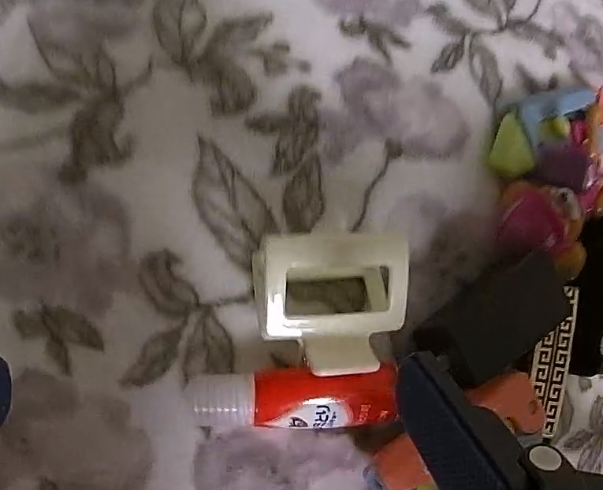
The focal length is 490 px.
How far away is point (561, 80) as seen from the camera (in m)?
0.240

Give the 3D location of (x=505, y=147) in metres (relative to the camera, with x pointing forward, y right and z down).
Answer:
(0.208, 0.097, -0.043)

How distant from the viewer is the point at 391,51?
0.219 meters

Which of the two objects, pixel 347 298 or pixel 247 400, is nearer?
pixel 247 400

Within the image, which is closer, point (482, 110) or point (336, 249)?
point (336, 249)

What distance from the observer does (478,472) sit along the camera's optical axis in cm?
8.0

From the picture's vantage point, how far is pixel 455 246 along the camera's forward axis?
0.664 feet

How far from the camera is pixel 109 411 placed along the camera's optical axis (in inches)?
6.29

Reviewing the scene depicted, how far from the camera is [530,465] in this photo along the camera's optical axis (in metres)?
0.075

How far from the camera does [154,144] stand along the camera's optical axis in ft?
0.606

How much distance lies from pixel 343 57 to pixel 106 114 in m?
0.110

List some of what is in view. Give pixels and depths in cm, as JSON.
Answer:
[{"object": "black block", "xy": [494, 319], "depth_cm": 15.9}, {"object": "red tube", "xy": [297, 406], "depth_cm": 15.5}]

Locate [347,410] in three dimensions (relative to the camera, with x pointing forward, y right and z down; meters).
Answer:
(0.158, 0.017, 0.055)

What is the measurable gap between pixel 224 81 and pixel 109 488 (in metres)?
0.171

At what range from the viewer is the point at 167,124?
0.615 feet

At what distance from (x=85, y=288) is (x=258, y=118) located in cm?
9.8

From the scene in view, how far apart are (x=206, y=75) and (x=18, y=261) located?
0.111m

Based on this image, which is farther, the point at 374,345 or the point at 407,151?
the point at 407,151
